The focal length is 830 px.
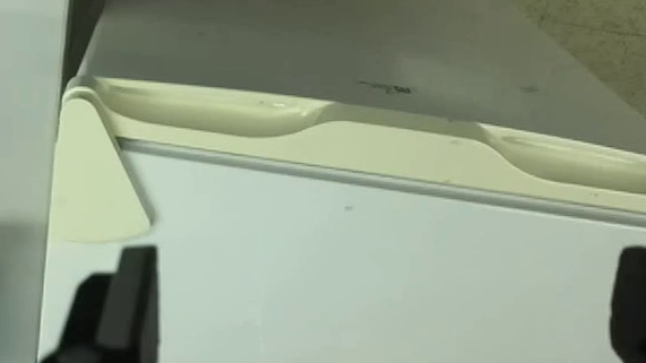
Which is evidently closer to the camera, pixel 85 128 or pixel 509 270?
pixel 85 128

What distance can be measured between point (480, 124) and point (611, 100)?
19.0 cm

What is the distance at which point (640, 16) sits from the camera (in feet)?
4.910

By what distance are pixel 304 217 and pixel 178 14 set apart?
0.784 feet

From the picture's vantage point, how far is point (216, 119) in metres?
0.592

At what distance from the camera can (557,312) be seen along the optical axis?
2.209 feet

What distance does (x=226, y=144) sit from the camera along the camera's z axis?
23.03 inches

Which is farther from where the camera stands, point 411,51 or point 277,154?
point 411,51

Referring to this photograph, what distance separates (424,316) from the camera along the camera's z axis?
667 millimetres

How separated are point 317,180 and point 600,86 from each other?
0.317 metres

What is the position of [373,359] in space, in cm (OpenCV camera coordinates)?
(4.0, 14.5, 68.2)

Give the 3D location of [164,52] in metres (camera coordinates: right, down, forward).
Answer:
(-0.123, -0.100, 0.634)

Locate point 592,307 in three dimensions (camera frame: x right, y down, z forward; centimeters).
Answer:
(20.7, 9.8, 67.3)

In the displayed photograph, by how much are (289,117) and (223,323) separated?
17.8cm

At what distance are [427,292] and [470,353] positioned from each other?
7.3cm

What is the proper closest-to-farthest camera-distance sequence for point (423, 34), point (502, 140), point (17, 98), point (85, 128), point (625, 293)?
point (625, 293) → point (85, 128) → point (502, 140) → point (17, 98) → point (423, 34)

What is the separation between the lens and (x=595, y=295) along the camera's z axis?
0.668m

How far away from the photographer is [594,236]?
64.0 centimetres

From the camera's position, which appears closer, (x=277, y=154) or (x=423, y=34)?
(x=277, y=154)

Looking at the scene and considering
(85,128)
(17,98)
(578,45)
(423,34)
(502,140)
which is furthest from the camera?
(578,45)

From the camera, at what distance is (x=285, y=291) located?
64.5 cm

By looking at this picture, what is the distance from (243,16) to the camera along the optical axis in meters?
0.754

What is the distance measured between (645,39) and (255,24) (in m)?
0.999
